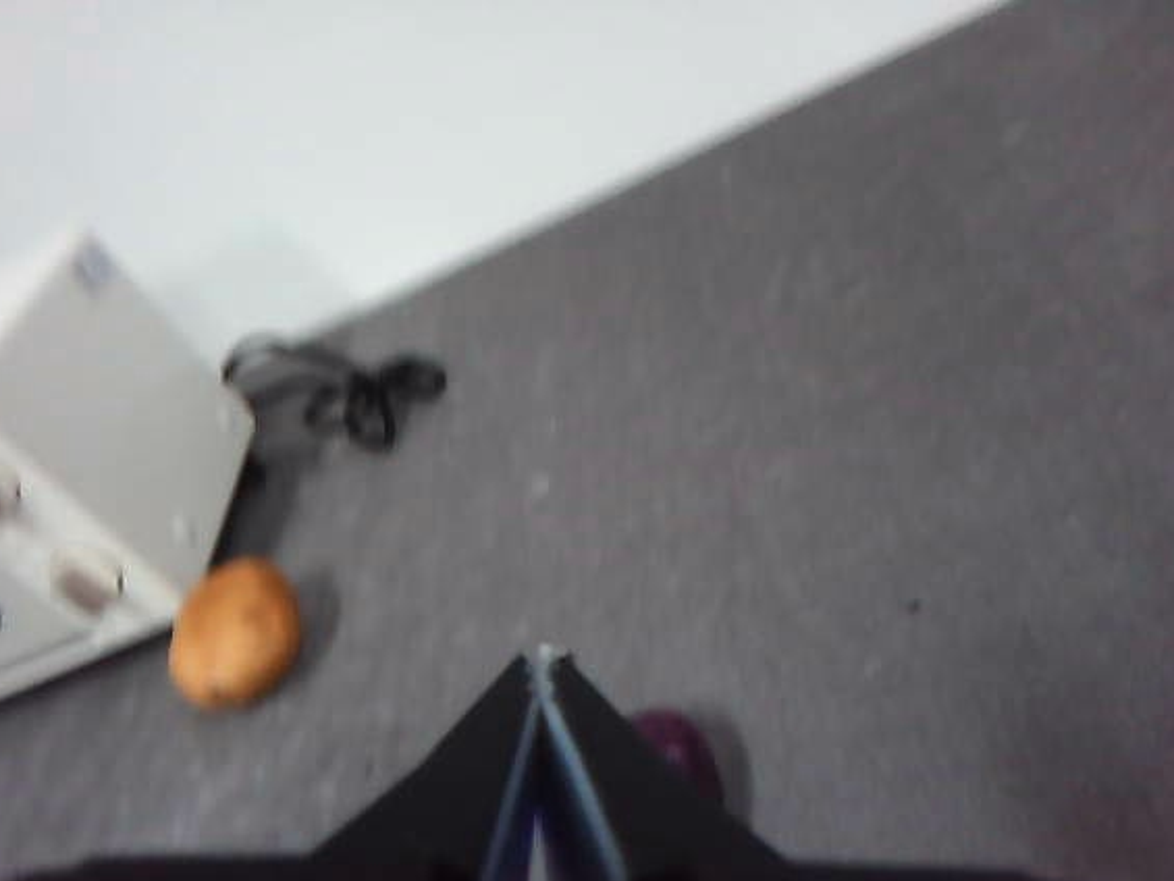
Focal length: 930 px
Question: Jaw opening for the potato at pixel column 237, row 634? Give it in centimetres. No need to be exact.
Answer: Approx. 6 centimetres

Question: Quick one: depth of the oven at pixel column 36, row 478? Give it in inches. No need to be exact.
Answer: Approx. 19 inches

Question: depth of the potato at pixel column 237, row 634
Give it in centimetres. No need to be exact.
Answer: Approx. 47 centimetres

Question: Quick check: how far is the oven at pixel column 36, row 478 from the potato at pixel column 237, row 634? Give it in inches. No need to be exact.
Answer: Approx. 5 inches

